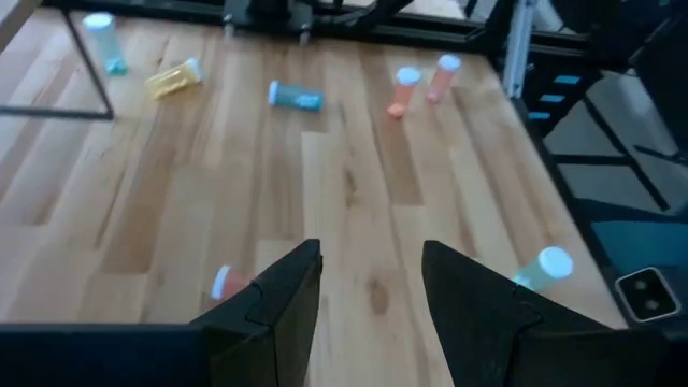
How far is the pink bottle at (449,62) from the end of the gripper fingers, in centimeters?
roughly 40.4 centimeters
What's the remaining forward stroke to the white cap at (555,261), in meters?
roughly 0.162 meters
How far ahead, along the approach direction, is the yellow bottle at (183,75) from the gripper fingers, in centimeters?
roughly 34.1 centimeters
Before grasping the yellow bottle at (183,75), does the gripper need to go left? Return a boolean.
true
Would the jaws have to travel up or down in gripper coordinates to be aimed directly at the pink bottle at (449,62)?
up
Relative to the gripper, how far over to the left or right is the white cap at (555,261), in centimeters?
right: 16.7 centimeters
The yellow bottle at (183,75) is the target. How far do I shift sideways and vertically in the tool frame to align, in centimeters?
left: 20.6 centimeters and up: 5.0 centimeters
